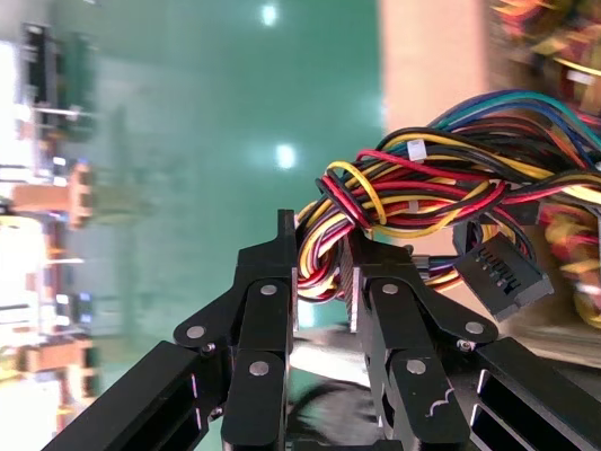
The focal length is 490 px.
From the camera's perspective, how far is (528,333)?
0.32 metres

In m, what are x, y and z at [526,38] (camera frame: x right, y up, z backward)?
(0.143, 0.118, -0.313)

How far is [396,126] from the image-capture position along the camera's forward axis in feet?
1.43

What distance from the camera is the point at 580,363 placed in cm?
28.9

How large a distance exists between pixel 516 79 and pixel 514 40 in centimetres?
2.6

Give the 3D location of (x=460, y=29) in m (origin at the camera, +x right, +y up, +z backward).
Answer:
(0.112, 0.138, -0.346)

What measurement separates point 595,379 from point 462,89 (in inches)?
7.96

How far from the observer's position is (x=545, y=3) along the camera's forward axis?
0.934ft

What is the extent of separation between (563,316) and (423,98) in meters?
0.19

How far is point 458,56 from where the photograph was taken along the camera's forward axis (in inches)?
13.87

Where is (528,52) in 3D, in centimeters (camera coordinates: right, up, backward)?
(14.5, 11.1, -31.6)

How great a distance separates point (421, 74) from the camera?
39.6cm

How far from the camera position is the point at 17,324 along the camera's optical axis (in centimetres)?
618.4

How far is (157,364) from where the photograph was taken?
98 mm

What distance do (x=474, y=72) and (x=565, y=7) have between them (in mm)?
66

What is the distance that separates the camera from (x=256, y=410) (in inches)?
3.43
